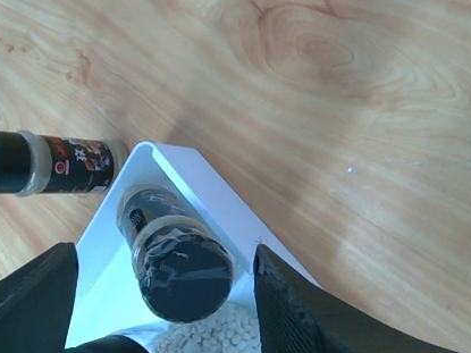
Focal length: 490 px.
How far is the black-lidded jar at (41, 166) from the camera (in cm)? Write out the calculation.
Real span ≈ 3.6 cm
Edge pixels: (38, 193), (45, 135)
Span in the image = √((45 − 38)² + (193 − 135)²) = 58 px
Distance = focal length × real span / span in the image = 490 × 3.6 / 58 = 30.4 cm
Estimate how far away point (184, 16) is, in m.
0.313
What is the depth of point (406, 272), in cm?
22.3
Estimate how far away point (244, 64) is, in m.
0.283
